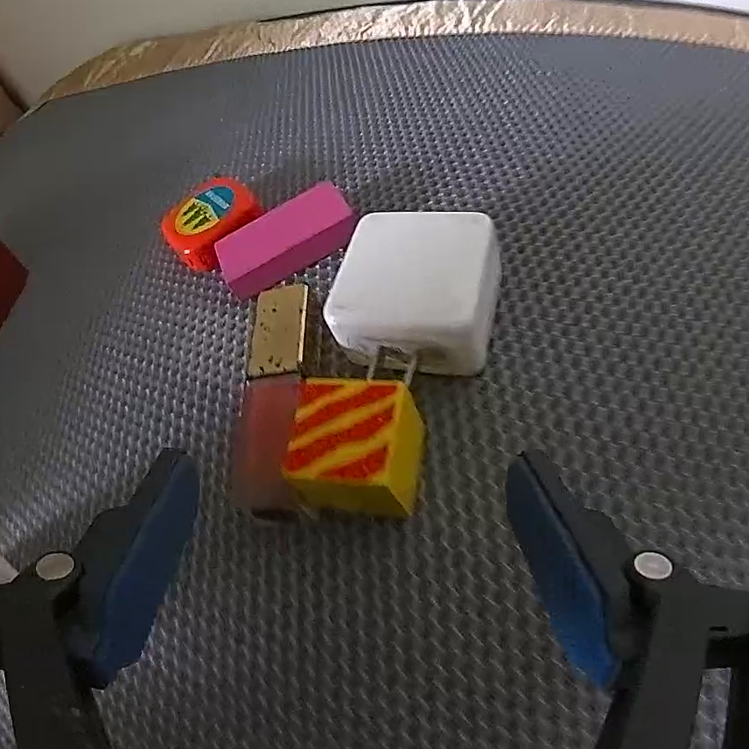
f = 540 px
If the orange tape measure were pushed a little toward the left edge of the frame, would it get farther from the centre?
yes
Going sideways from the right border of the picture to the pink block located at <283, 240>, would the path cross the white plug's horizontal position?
yes
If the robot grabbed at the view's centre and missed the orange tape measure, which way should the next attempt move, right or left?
left
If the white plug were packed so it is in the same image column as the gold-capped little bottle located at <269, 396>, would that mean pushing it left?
yes
